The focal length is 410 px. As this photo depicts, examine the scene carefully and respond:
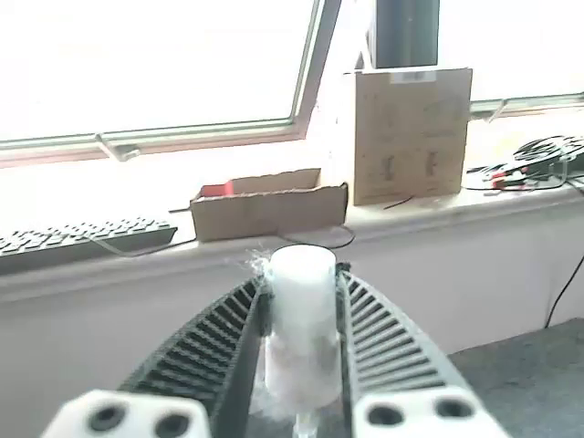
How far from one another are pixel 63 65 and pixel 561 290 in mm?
856

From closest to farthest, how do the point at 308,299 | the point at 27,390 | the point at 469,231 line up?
the point at 308,299, the point at 27,390, the point at 469,231

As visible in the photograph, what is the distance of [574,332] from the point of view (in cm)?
68.1

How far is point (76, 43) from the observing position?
20.97 inches

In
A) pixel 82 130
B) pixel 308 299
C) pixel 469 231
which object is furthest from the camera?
pixel 469 231

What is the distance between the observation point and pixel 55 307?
0.458 metres

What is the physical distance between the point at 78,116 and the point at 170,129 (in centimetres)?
12.1

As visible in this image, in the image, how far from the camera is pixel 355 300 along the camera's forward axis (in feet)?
0.375

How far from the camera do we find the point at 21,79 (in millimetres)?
536

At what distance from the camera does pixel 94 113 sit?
0.573 m

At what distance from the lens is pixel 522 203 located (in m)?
0.614

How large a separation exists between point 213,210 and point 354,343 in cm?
38.8

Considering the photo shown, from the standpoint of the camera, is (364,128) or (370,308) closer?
(370,308)

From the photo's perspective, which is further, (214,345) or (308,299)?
(308,299)

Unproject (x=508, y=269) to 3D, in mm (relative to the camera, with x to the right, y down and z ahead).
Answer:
(354, 84, 675)

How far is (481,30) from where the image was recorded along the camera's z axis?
75.5cm

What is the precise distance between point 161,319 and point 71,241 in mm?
143

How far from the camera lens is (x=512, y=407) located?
538 mm

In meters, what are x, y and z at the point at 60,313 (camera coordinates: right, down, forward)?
(-0.258, 0.106, 0.463)

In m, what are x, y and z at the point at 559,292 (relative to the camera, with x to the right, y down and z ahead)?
(0.470, 0.130, 0.724)

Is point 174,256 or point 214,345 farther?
point 174,256

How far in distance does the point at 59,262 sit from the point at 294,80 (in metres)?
0.400

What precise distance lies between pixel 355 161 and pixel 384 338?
48.1cm
